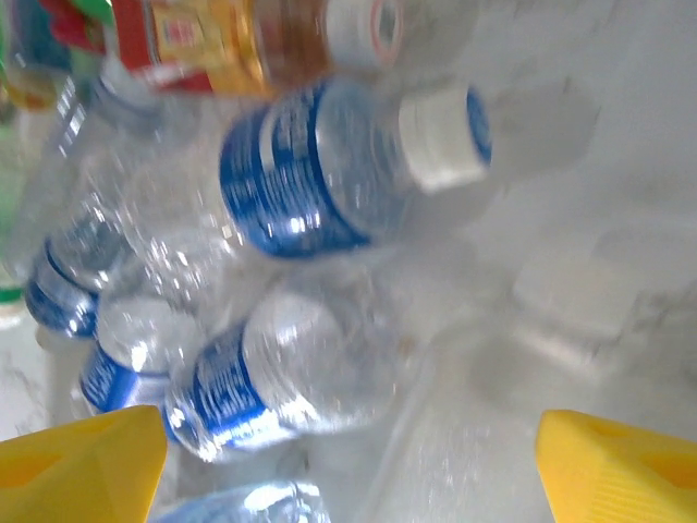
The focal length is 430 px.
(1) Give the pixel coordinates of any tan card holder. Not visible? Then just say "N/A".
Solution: N/A
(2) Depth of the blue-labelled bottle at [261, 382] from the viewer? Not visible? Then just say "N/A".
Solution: 15.1 centimetres
